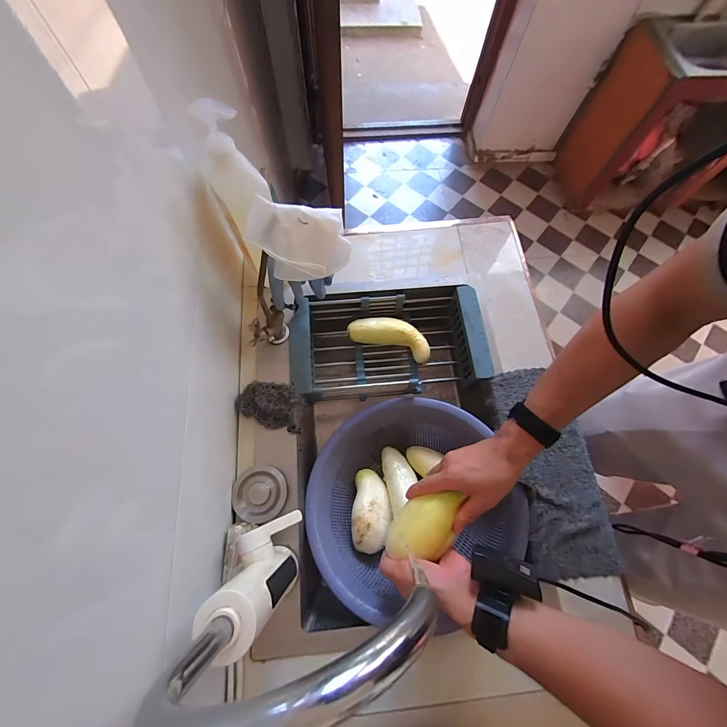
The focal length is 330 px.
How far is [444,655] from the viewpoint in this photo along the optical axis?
1.632ft

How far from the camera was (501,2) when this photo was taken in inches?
50.77

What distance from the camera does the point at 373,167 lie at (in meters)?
1.671

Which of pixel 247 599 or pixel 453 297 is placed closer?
pixel 247 599

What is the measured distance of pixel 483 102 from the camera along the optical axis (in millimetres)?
1660

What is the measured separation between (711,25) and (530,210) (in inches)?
33.59

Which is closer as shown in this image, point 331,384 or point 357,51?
point 331,384

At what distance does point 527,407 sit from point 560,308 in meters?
1.265

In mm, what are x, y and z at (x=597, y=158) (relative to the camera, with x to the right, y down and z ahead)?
(1121, -982, 1572)

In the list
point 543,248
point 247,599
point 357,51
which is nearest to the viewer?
point 247,599

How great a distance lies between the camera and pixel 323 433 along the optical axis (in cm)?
80.7

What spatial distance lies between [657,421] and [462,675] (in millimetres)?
492

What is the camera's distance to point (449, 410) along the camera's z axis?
0.618m

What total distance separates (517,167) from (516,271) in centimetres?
146.7

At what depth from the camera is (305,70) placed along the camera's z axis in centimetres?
140.4

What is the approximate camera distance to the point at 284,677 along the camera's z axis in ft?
1.411

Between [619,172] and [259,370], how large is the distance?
77.69 inches

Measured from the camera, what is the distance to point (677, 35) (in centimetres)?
129.9

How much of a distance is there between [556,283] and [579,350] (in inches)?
52.94

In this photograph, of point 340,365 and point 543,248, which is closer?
point 340,365

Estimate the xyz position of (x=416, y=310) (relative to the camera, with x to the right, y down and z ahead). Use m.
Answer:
(0.114, -0.113, 0.704)

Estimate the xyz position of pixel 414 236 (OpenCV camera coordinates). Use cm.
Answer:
(10.9, -27.4, 70.7)

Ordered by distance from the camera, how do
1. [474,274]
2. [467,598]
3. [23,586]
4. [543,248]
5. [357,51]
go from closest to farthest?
[467,598] < [23,586] < [474,274] < [543,248] < [357,51]
